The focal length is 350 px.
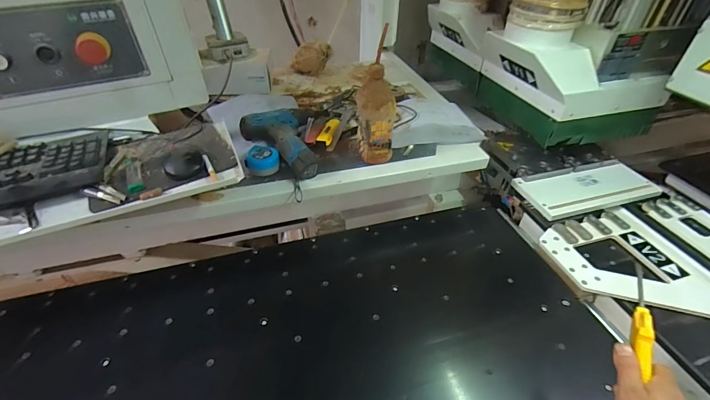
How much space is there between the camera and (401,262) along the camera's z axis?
0.73m

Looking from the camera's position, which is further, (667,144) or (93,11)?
(667,144)

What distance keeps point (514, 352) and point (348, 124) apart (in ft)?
1.94

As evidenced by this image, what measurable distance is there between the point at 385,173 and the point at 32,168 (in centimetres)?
59.7

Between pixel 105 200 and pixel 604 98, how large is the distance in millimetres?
1040

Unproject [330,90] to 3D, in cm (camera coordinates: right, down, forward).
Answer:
(-7.3, -32.4, 103.3)

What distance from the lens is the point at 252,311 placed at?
25.02 inches

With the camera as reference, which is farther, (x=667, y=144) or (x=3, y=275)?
(x=667, y=144)

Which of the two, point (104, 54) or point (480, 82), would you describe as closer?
point (104, 54)

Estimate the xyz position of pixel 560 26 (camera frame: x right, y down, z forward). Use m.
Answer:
(0.467, -0.393, 0.790)

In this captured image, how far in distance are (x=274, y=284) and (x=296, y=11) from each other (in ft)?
6.65

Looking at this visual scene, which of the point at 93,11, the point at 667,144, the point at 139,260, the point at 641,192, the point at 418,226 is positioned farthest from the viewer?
the point at 667,144

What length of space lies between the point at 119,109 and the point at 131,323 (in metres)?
0.41

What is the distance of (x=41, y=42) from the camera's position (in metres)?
0.53

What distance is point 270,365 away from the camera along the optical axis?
0.56m

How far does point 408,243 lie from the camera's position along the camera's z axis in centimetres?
76.6

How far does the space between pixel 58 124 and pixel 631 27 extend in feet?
3.85

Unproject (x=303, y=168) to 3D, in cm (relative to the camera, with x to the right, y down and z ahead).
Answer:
(-10.2, -6.1, 68.3)

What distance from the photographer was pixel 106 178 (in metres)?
0.55

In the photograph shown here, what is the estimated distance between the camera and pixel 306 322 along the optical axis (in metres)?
0.62

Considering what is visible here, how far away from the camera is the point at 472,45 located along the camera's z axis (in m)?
1.05

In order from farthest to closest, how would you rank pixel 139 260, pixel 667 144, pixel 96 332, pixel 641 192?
pixel 667 144
pixel 139 260
pixel 641 192
pixel 96 332

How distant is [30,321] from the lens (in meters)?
0.62
